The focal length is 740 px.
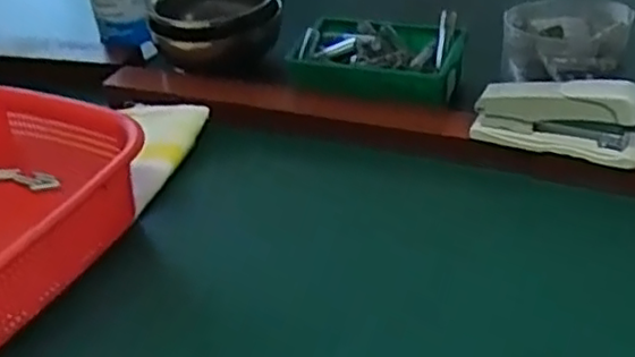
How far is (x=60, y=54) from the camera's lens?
817 millimetres

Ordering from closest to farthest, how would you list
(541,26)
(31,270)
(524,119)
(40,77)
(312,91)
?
1. (31,270)
2. (524,119)
3. (541,26)
4. (312,91)
5. (40,77)

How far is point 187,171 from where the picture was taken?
609 mm

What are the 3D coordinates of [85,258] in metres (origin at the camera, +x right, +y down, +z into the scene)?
(-0.159, 0.055, 0.506)

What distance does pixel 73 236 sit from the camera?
48.0 cm

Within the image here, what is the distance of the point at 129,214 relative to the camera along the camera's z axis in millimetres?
543

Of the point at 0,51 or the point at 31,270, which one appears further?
the point at 0,51

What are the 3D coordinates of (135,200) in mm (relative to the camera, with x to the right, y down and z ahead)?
(-140, 17, 569)

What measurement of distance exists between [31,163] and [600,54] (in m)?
0.48

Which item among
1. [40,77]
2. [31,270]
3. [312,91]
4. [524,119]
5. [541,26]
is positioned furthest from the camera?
[40,77]

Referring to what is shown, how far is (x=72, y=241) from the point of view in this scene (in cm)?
48.2

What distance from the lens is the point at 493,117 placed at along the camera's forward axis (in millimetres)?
560

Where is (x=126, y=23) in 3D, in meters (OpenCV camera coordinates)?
(-0.193, -0.157, 0.754)

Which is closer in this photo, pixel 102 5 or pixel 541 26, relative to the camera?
pixel 541 26

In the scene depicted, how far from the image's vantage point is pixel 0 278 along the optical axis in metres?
0.43

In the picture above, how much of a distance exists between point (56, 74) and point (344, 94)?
12.63 inches

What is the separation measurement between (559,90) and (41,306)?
38.7 cm

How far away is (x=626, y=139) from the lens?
0.53 metres

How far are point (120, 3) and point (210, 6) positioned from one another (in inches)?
3.57

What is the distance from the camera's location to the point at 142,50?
75.7cm

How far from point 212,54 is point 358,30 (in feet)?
0.46

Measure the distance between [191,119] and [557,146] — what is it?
0.30 meters

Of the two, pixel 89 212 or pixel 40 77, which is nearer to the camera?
pixel 89 212
